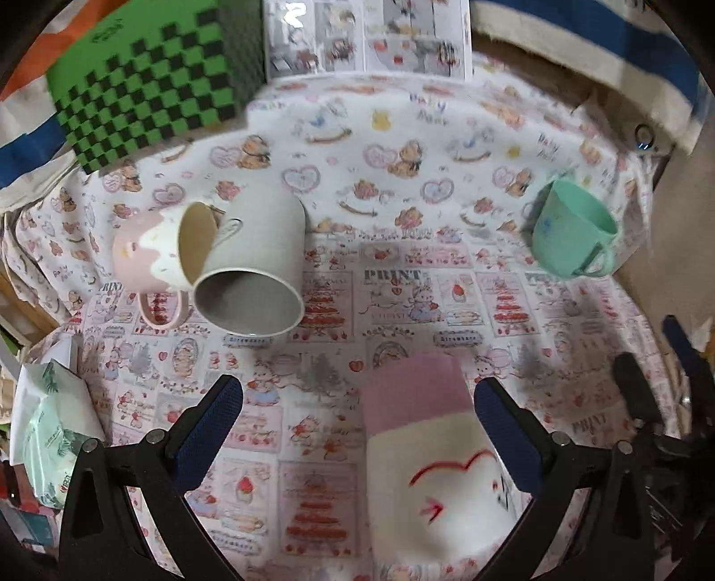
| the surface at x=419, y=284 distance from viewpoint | 24.7 cm. |
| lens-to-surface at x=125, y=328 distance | 21.3 cm. |
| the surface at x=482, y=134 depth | 19.1 cm. |
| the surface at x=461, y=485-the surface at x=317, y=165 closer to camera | The surface at x=461, y=485. |
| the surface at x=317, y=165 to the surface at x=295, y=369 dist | 17.0 cm. |
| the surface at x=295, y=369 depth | 20.0 cm. |
